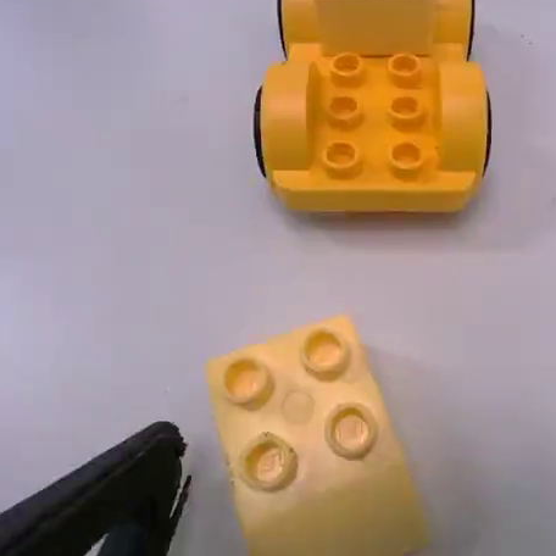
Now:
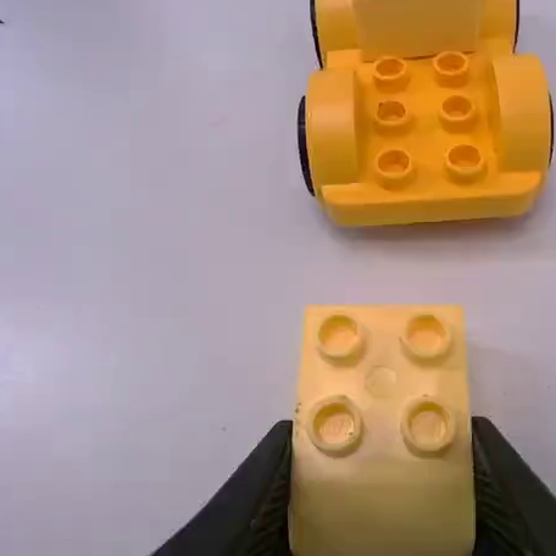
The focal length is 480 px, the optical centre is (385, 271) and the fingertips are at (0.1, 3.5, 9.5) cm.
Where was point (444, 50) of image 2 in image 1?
[399, 52]
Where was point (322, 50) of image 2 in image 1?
[286, 41]
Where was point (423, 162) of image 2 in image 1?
[370, 156]
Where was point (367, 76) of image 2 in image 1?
[325, 70]
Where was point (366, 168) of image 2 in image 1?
[315, 157]
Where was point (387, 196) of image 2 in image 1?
[333, 185]
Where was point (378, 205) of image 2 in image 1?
[324, 192]
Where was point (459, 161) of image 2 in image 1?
[401, 157]
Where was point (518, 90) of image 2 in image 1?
[459, 95]
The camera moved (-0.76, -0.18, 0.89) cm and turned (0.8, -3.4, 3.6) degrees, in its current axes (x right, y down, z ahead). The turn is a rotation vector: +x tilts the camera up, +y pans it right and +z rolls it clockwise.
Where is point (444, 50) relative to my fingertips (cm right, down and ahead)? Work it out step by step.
Match in image 1: (399, 52)
Lens distortion: small
Corrected for the turn = (399, 52) rotated by (-0.8, 3.4, -3.6) degrees = (414, 58)
Shift in x = 414 - 444 = -30 px
Pixels from centre = 414 - 385 = 29 px
Depth = (focal length · move right - pixels from centre · move ahead) / shift = (480 · (-0.76) - 29 · 0.89) / (-30) = (-364.8 - 25.81) / (-30) = -390.61 / (-30) = 13.0 cm
Right of the camera = (x - centre x) · depth / focal length = (444 - 385) · 13.0 / 480 = 1.6 cm
Down from the camera = (y - centre y) · depth / focal length = (50 - 271) · 13.0 / 480 = -6.0 cm
Offset = (right, down, depth) - fingertips = (1.6, -6.0, 13.0) - (0.1, 3.5, 9.5) = (1.5, -9.5, 3.5) cm
Is that point where the fingertips would close? no
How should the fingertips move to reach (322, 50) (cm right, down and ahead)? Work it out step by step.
Match in image 1: (286, 41)
Lens distortion: small
Corrected for the turn = (286, 41) rotated by (-0.8, 3.4, -3.6) degrees = (302, 57)
Shift in x = 302 - 322 = -20 px
Pixels from centre = 302 - 385 = -83 px
Depth = (focal length · move right - pixels from centre · move ahead) / shift = (480 · (-0.76) - (-83) · 0.89) / (-20) = (-364.8 - (-73.87)) / (-20) = -290.93 / (-20) = 14.5 cm
Right of the camera = (x - centre x) · depth / focal length = (322 - 385) · 14.5 / 480 = -1.9 cm
Down from the camera = (y - centre y) · depth / focal length = (50 - 271) · 14.5 / 480 = -6.7 cm
Offset = (right, down, depth) - fingertips = (-1.9, -6.7, 14.5) - (0.1, 3.5, 9.5) = (-2.0, -10.2, 5.0) cm
Is that point where the fingertips would close? no
